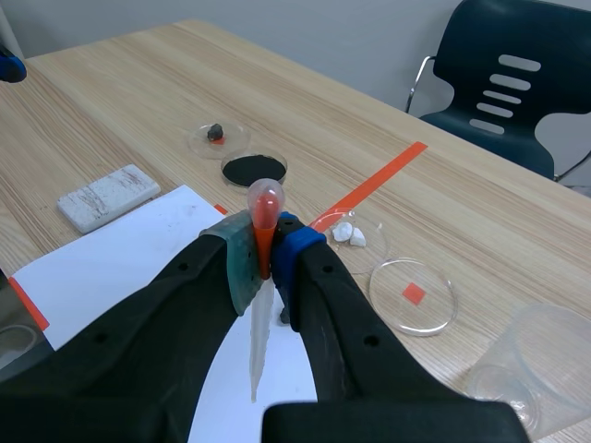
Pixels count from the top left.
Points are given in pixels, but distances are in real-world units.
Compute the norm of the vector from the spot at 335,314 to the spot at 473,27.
127.9 cm
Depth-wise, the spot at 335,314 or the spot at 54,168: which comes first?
the spot at 335,314
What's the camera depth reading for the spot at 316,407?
4.3 cm
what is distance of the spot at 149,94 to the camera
62.0 cm
